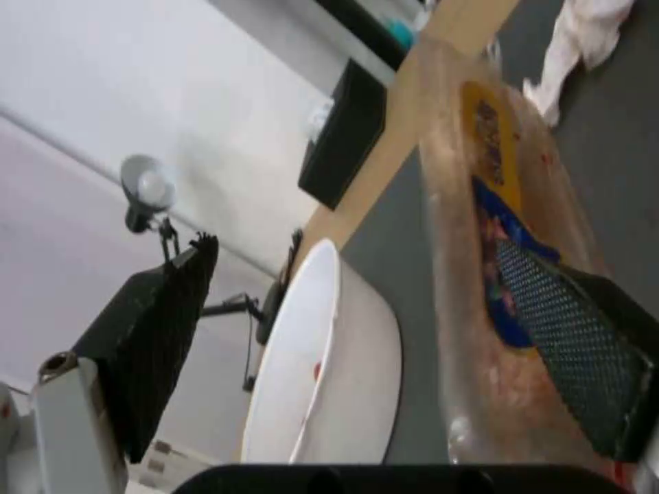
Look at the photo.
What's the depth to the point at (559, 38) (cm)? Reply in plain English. The depth of the point at (559, 38) is 24.8 cm.
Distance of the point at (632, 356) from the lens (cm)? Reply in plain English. In this image, the depth of the point at (632, 356) is roughly 7.0 cm.
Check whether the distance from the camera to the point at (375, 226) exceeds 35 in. No
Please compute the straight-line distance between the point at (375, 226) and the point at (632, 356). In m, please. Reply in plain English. The point at (375, 226) and the point at (632, 356) are 0.452 m apart.
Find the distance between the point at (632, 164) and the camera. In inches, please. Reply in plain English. The distance between the lens and the point at (632, 164) is 7.9 in.
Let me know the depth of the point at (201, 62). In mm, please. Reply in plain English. The distance between the lens and the point at (201, 62) is 748 mm.
